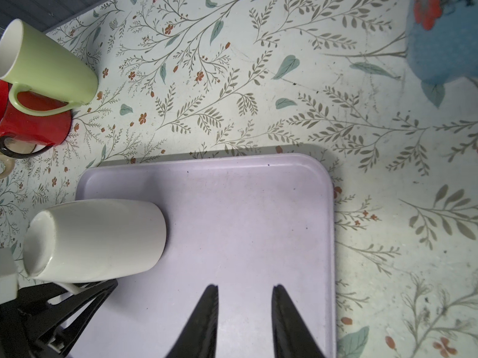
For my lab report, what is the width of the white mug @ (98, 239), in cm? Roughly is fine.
Somewhere near 8 centimetres.
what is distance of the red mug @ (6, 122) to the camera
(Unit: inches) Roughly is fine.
Looks like 12 inches.
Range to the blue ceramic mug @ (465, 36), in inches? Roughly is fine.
Depth: 4 inches.
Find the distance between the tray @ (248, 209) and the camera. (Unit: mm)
Maybe 217 millimetres.
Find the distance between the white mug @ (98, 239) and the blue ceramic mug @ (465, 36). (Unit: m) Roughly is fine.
Around 0.29 metres, point to point.
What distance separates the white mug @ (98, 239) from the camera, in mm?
Roughly 184 millimetres from the viewpoint.
